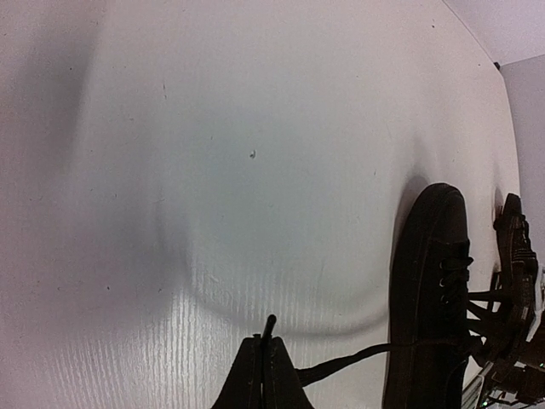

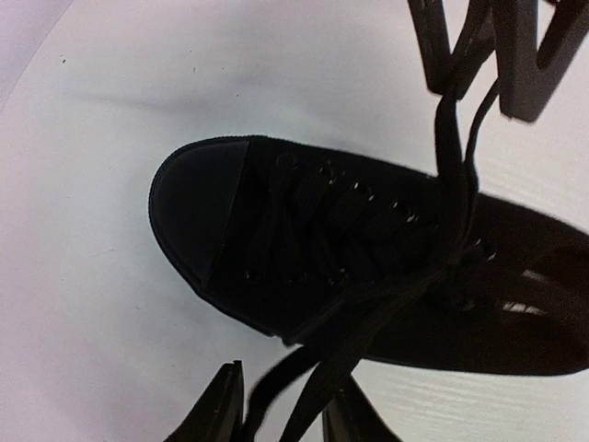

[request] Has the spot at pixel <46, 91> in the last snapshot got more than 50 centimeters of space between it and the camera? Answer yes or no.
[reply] no
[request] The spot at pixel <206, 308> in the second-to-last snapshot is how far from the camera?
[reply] ~14.6 centimeters
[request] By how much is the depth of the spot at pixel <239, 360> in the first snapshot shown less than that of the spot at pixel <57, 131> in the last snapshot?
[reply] 15.9 centimeters
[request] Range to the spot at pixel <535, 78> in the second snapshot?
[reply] ~6.0 centimeters
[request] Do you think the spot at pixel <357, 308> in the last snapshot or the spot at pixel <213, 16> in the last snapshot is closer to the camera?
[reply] the spot at pixel <357, 308> in the last snapshot
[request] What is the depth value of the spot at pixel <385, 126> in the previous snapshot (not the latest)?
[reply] ~23.0 centimeters
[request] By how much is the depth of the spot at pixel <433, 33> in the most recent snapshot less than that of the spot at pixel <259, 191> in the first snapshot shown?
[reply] 8.7 centimeters
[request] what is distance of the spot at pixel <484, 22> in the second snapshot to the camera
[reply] ~7.6 centimeters
